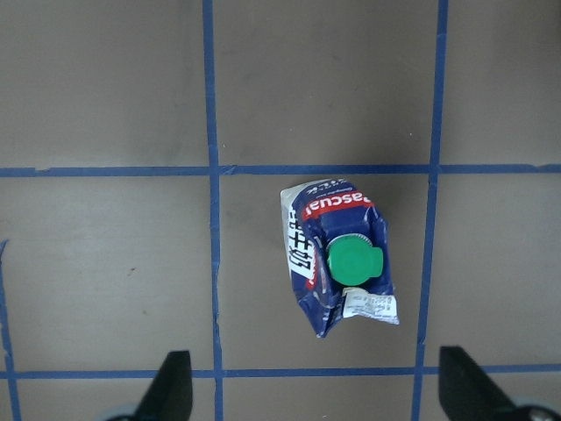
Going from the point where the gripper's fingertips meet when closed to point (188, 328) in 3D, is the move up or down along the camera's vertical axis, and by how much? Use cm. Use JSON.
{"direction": "down", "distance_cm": 8.0}

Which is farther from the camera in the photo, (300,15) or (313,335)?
(313,335)

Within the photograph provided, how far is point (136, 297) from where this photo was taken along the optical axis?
46.2cm

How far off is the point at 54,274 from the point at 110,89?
0.708 ft

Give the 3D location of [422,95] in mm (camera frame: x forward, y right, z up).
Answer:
(425, 144, 118)

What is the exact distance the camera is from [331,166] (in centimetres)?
43.7

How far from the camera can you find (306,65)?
0.418 m

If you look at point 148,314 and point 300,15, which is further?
point 148,314

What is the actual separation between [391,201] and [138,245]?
284mm

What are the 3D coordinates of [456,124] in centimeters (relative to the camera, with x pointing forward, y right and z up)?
(43.1, 18.2, 8.9)

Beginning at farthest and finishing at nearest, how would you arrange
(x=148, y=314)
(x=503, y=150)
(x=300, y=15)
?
(x=148, y=314), (x=503, y=150), (x=300, y=15)

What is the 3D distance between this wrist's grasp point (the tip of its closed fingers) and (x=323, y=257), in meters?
0.105

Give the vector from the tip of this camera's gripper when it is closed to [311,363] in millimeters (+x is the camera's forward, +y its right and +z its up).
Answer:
(322, 20, -125)

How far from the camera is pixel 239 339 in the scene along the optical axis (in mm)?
474

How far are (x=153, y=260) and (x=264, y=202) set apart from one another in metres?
0.140

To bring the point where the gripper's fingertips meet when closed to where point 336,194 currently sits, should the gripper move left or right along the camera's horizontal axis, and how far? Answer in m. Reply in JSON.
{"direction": "right", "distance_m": 0.025}

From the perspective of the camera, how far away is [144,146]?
43.0 cm

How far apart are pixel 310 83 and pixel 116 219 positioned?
25.6cm

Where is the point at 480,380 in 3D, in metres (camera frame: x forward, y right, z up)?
(0.119, 0.057, -0.051)

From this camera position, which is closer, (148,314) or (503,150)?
(503,150)

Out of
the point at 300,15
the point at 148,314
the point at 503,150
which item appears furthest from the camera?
the point at 148,314

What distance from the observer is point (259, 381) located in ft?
1.590

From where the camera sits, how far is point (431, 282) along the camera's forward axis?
46.5 cm

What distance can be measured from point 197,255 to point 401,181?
240mm

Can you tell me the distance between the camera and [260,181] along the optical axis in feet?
1.441

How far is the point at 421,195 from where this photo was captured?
0.445m

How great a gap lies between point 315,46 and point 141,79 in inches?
7.14
